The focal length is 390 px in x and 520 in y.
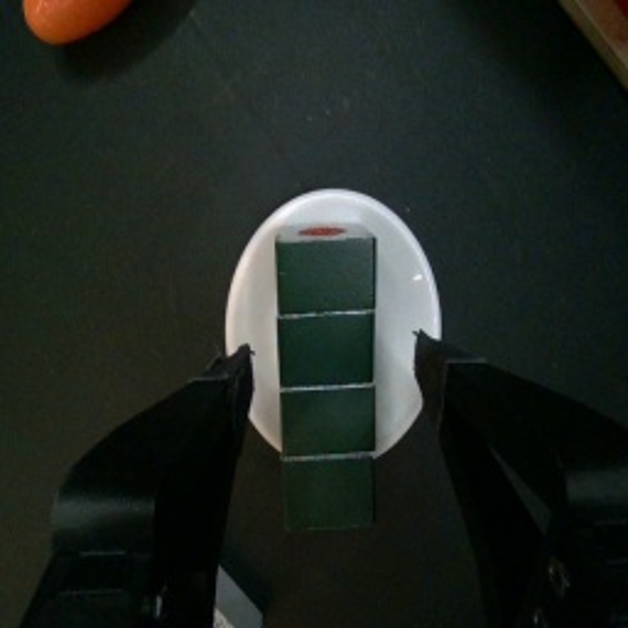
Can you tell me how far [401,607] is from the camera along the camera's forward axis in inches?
7.60

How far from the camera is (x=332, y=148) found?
0.571 feet

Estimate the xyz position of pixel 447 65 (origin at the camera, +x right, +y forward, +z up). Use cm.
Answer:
(5.8, 17.0, 8.2)

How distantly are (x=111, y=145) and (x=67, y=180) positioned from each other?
25 mm

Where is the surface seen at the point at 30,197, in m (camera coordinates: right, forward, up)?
(-0.134, 0.179, 0.040)

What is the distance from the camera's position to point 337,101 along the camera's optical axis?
17.2 centimetres

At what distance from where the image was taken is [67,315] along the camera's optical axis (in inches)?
7.21

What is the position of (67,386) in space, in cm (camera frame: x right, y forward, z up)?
(-12.1, 18.6, -2.7)

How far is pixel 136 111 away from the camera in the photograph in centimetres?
17.4

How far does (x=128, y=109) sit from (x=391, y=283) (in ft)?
0.437

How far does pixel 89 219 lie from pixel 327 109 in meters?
0.117

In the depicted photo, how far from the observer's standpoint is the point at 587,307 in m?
0.178

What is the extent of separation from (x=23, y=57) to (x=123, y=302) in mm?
93

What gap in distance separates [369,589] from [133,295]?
0.159 meters

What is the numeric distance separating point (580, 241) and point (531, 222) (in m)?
0.024

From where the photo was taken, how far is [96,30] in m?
0.171

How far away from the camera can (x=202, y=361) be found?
0.185 meters

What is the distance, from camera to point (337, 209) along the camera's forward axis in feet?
0.557
